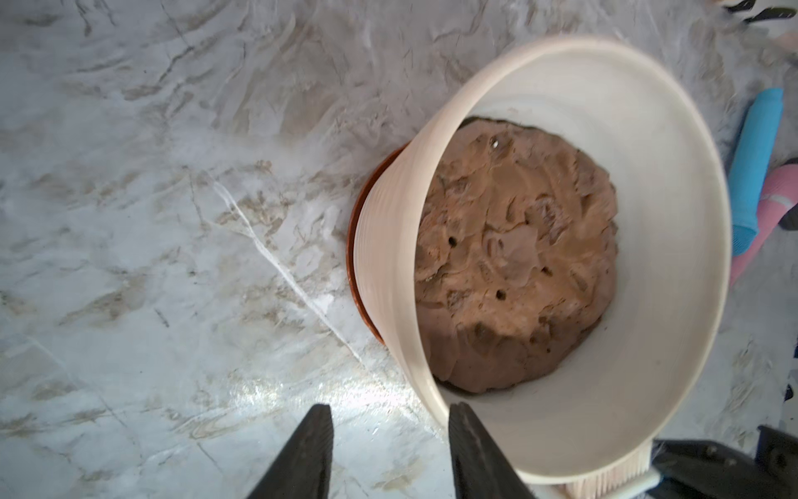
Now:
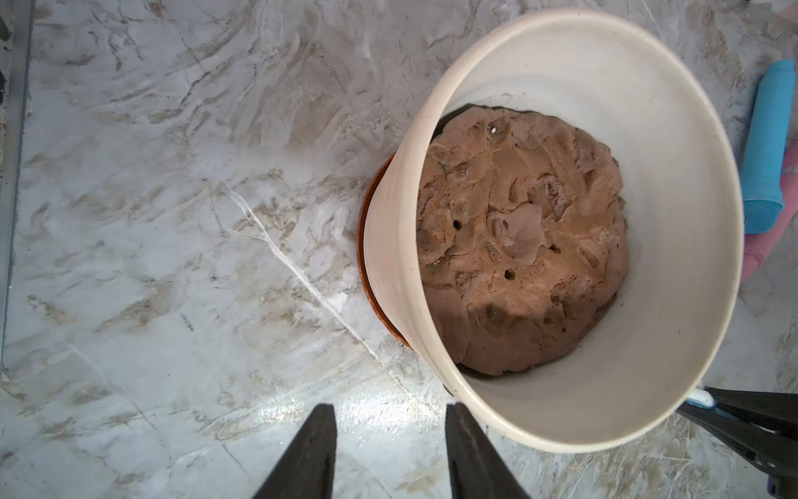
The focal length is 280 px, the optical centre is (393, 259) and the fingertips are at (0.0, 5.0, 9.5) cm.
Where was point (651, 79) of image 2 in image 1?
[658, 113]
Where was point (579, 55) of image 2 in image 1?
[590, 80]
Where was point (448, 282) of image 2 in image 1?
[439, 301]
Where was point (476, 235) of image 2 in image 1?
[470, 254]
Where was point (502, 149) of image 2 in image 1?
[503, 165]
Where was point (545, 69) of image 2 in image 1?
[554, 89]
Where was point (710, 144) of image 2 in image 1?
[708, 185]
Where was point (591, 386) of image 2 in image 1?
[571, 409]
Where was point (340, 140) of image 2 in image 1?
[334, 134]
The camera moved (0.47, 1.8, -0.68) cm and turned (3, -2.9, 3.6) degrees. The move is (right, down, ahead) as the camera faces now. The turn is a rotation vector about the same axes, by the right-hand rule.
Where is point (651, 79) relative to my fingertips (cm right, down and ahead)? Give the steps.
In image 1: (658, 113)
Lens distortion: small, but non-square pixels can throw off triangulation
Depth: about 15.7 cm
Right of the camera: about 14.5 cm
Down from the camera: about -9.5 cm
Offset = (right, down, depth) - fingertips = (14.5, -9.5, 15.7) - (0.0, 5.0, 9.5) = (14.5, -14.5, 6.2) cm
If I closed now, would that point be between the fingertips? no
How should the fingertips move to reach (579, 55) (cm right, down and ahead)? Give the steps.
In image 1: (590, 80)
Lens distortion: small, but non-square pixels can throw off triangulation
Depth: about 15.7 cm
Right of the camera: about 10.4 cm
Down from the camera: about -10.7 cm
Offset = (right, down, depth) - fingertips = (10.4, -10.7, 15.7) - (0.0, 5.0, 9.5) = (10.4, -15.7, 6.2) cm
If I closed now, would that point be between the fingertips? no
